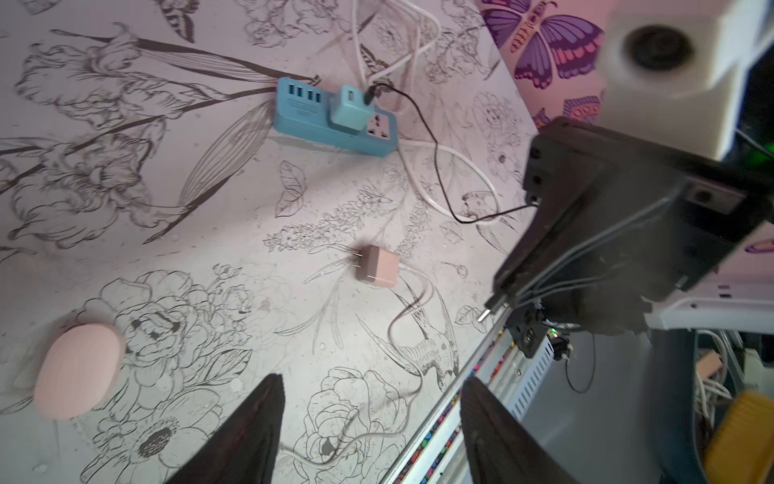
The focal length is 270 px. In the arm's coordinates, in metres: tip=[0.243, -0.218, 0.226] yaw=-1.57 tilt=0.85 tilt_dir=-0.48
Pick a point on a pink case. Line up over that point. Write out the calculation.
Pink case: at (80, 372)
Spot straight below the gripper: (276, 341)
Offset right in the image ~ -0.139 m
Offset up in the image ~ -0.013 m
Image right, in the arm's axes = (cos(yaw), sin(yaw)) = (cos(-1.57), sin(-1.57)) = (0.001, -1.000)
Image up, in the arm's axes = (-sin(yaw), cos(yaw)) = (1.000, 0.001)
Move = offset right * image right + offset up * image up = -0.139 * (0.001, -1.000) + (-0.013) * (1.000, 0.001) = (-0.013, 0.139) m
New position = tip + move = (0.243, -0.218) + (-0.013, 0.139) = (0.230, -0.079) m
Distance to move = sqrt((-0.013)**2 + 0.139**2) = 0.140 m
Lined up before moving (within 0.02 m)? 0.140 >= 0.02, so no
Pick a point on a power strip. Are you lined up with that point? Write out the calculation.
Power strip: at (301, 113)
Spot straight below the gripper: (276, 341)
Offset right in the image ~ 0.002 m
Offset up in the image ~ 0.231 m
Image right, in the arm's axes = (cos(yaw), sin(yaw)) = (cos(-1.57), sin(-1.57)) = (0.001, -1.000)
Image up, in the arm's axes = (-sin(yaw), cos(yaw)) = (1.000, 0.001)
Move = offset right * image right + offset up * image up = 0.002 * (0.001, -1.000) + 0.231 * (1.000, 0.001) = (0.231, -0.002) m
New position = tip + move = (0.243, -0.218) + (0.231, -0.002) = (0.474, -0.220) m
Distance to move = sqrt(0.231**2 + (-0.002)**2) = 0.231 m
Lined up (within 0.02 m)? 0.231 >= 0.02, so no
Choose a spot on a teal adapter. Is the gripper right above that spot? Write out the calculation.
Teal adapter: at (350, 108)
Spot straight below the gripper: (276, 341)
Offset right in the image ~ 0.044 m
Offset up in the image ~ 0.223 m
Image right, in the arm's axes = (cos(yaw), sin(yaw)) = (cos(-1.57), sin(-1.57)) = (0.001, -1.000)
Image up, in the arm's axes = (-sin(yaw), cos(yaw)) = (1.000, 0.001)
Move = offset right * image right + offset up * image up = 0.044 * (0.001, -1.000) + 0.223 * (1.000, 0.001) = (0.223, -0.044) m
New position = tip + move = (0.243, -0.218) + (0.223, -0.044) = (0.466, -0.262) m
Distance to move = sqrt(0.223**2 + (-0.044)**2) = 0.227 m
Lined up (within 0.02 m)? 0.227 >= 0.02, so no
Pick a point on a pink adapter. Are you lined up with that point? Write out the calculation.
Pink adapter: at (376, 271)
Spot straight below the gripper: (276, 341)
Offset right in the image ~ 0.102 m
Offset up in the image ~ 0.070 m
Image right, in the arm's axes = (cos(yaw), sin(yaw)) = (cos(-1.57), sin(-1.57)) = (0.001, -1.000)
Image up, in the arm's axes = (-sin(yaw), cos(yaw)) = (1.000, 0.001)
Move = offset right * image right + offset up * image up = 0.102 * (0.001, -1.000) + 0.070 * (1.000, 0.001) = (0.070, -0.102) m
New position = tip + move = (0.243, -0.218) + (0.070, -0.102) = (0.313, -0.320) m
Distance to move = sqrt(0.070**2 + (-0.102)**2) = 0.124 m
Lined up (within 0.02 m)? 0.124 >= 0.02, so no
